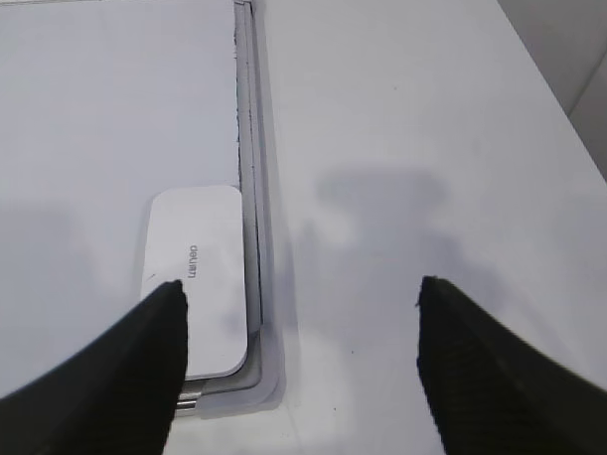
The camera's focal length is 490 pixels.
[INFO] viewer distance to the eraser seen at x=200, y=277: 286 mm
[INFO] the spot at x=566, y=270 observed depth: 338 mm
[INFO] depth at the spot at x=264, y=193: 371 mm
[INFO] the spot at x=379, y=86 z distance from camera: 441 mm
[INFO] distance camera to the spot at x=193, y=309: 276 mm
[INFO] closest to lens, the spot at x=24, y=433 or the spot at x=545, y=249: The spot at x=24, y=433
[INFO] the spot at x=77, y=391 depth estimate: 75 mm
